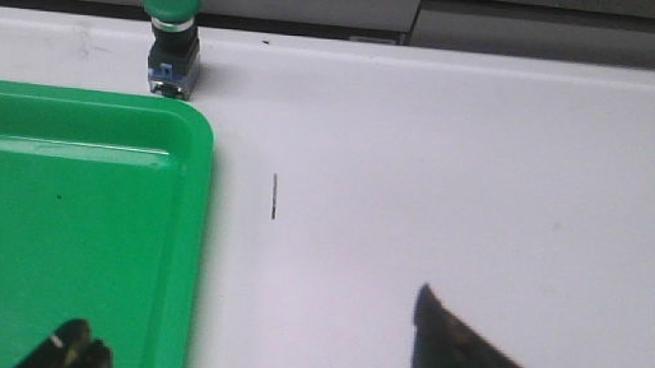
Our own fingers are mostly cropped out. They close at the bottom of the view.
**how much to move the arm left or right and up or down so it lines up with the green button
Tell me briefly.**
Approximately 0.055 m to the left and 0.042 m up.

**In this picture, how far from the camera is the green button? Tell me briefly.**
0.416 m, roughly.

